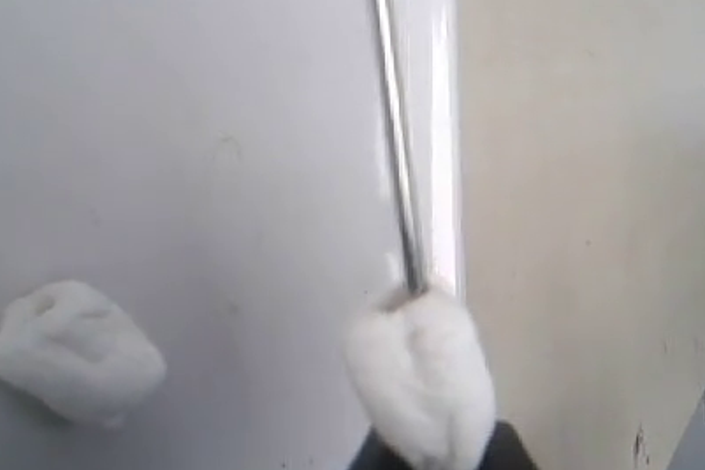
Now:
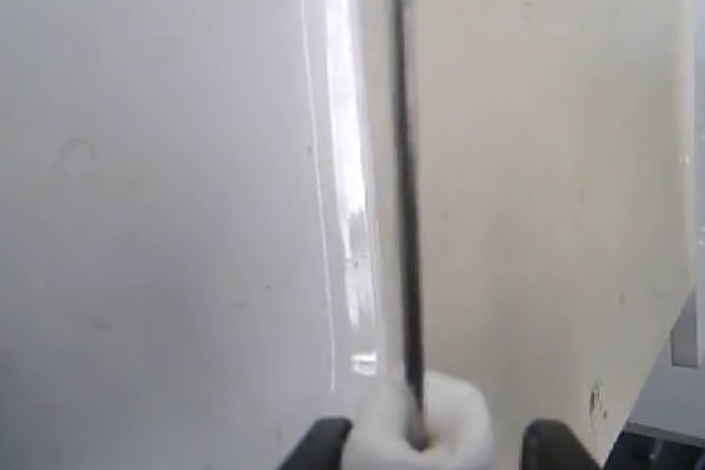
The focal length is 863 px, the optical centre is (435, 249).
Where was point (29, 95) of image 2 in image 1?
[193, 94]
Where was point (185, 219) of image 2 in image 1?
[306, 219]
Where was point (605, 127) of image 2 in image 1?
[653, 176]
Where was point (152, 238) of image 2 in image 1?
[279, 234]
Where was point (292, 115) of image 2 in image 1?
[395, 134]
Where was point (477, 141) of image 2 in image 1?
[543, 177]
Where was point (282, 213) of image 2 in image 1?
[382, 224]
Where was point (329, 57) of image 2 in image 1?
[428, 83]
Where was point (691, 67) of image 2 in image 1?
out of view
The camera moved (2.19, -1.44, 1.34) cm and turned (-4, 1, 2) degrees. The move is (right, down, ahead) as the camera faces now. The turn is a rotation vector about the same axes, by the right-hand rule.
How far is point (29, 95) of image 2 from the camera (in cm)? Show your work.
Match in image 1: (193, 94)
Lens distortion: small
Corrected for the turn = (193, 94) rotated by (4, -1, -2) degrees = (166, 39)
Disparity in x = 166 - 29 = 137 px
Pixels from centre = 166 - 435 = -269 px
Depth = (focal length · move right - pixels from centre · move ahead) / disparity = (863 · 2.19 - (-269) · 1.34) / 137 = (1889.97 - (-360.46)) / 137 = 2250.43 / 137 = 16.4 cm
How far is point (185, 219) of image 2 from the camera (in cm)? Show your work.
Match in image 1: (306, 219)
Lens distortion: small
Corrected for the turn = (306, 219) rotated by (4, -1, -2) degrees = (288, 163)
Disparity in x = 288 - 185 = 103 px
Pixels from centre = 288 - 435 = -147 px
Depth = (focal length · move right - pixels from centre · move ahead) / disparity = (863 · 2.19 - (-147) · 1.34) / 103 = (1889.97 - (-196.98)) / 103 = 2086.95 / 103 = 20.3 cm
